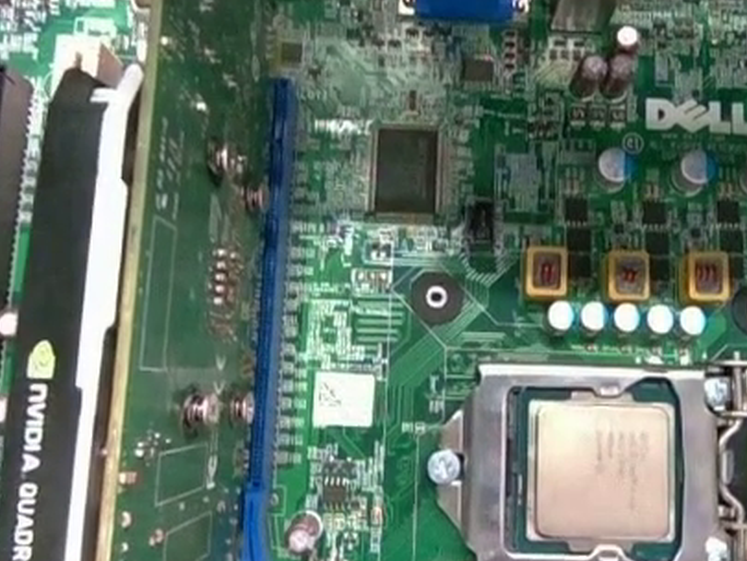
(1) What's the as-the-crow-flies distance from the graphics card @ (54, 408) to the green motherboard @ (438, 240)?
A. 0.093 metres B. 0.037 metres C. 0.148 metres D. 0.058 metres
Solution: A
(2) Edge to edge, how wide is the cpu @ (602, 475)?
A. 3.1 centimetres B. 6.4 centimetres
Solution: A
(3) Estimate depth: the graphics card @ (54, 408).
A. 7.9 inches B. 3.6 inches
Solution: B
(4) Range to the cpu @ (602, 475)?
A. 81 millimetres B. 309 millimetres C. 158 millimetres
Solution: C
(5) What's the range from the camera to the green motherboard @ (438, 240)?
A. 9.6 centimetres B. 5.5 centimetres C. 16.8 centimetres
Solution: C
